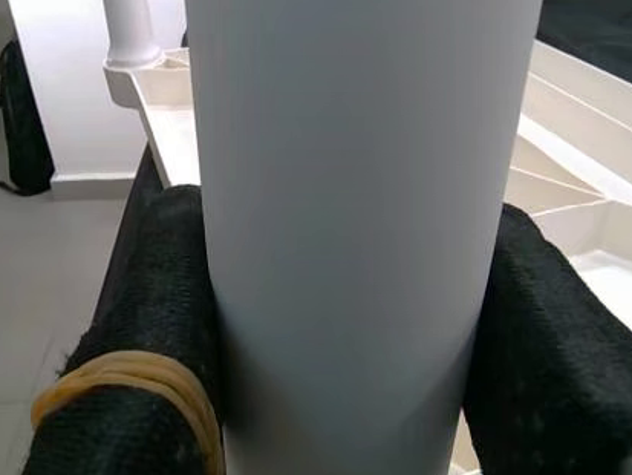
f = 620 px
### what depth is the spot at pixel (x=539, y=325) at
6.6 cm

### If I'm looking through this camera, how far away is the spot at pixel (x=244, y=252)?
6.4 cm

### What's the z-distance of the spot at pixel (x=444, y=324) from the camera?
6.8 cm

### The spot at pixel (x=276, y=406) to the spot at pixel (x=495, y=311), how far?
2.8 cm

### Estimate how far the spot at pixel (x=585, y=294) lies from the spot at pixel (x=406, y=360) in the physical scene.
2.1 cm

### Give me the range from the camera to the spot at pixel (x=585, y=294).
6.9 cm

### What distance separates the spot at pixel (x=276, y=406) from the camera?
7.3 cm

